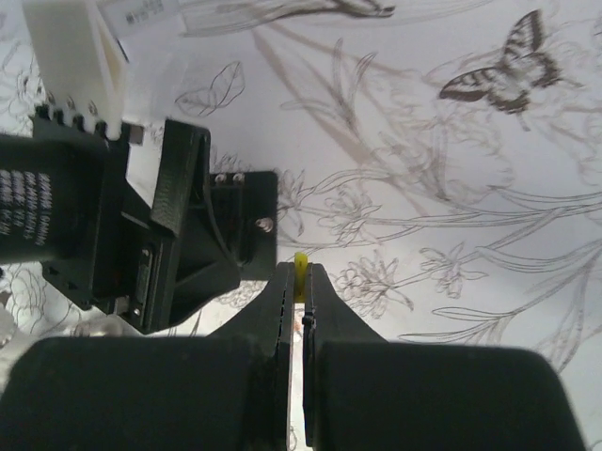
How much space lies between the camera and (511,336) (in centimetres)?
24.7

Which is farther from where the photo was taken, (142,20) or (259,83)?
(259,83)

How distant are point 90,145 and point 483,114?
0.251 m

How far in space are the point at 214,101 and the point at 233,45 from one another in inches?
2.00

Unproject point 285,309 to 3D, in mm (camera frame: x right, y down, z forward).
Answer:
(-5, 21, 95)

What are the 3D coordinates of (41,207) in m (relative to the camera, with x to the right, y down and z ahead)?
(-0.106, -0.008, 0.147)

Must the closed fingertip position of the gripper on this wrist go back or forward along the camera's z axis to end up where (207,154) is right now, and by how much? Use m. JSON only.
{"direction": "forward", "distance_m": 0.020}

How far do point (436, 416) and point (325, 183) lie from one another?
0.259 m

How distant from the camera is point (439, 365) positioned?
1.29 inches

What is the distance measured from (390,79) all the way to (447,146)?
0.068m

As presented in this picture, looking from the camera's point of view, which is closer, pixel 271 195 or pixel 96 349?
pixel 96 349

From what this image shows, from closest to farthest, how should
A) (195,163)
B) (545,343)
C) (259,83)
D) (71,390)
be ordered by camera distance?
(71,390)
(195,163)
(545,343)
(259,83)

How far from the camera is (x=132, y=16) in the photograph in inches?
6.29

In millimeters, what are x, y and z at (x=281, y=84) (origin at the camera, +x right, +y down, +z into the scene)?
(-18, -117, 301)

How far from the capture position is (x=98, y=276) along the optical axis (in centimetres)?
16.7

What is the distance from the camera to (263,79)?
305 millimetres

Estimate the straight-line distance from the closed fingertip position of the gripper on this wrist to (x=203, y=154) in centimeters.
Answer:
6.7

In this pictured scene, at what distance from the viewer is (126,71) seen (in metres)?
0.157

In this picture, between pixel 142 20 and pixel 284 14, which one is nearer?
pixel 142 20

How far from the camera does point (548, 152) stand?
254mm

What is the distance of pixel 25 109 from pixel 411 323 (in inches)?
15.81

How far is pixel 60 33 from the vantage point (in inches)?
6.11

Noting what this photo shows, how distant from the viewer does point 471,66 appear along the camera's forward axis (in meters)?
0.271

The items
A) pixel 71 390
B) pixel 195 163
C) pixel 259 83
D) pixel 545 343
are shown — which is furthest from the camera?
pixel 259 83

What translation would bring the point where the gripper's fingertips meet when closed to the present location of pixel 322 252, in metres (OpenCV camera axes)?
(0.019, 0.001, 0.130)

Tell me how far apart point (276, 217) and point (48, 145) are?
0.517ft

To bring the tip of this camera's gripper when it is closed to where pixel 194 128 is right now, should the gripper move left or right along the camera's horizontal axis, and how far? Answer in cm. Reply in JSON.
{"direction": "left", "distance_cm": 4.2}
